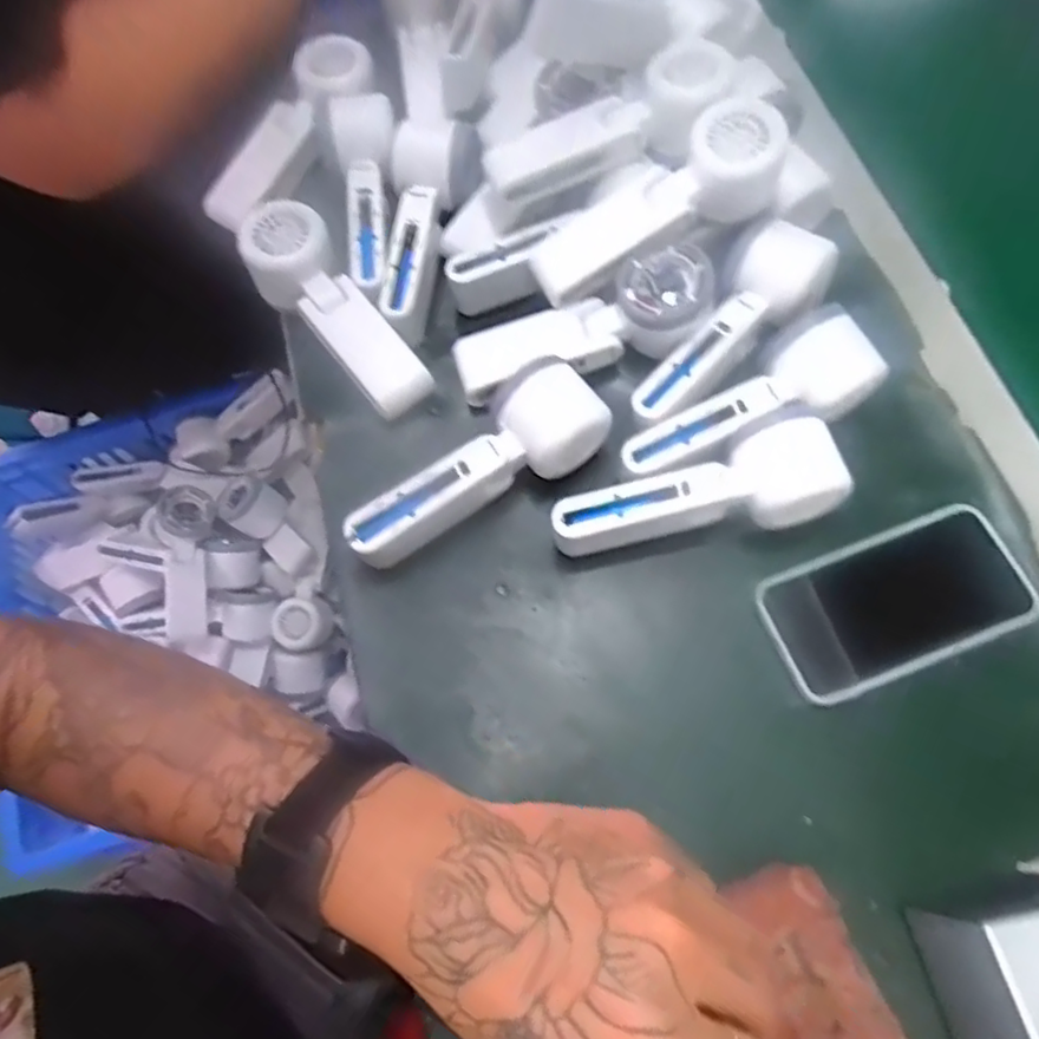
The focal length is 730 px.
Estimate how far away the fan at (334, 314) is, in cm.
47.2
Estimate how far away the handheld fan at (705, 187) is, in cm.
45.2
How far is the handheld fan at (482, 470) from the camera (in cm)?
42.9
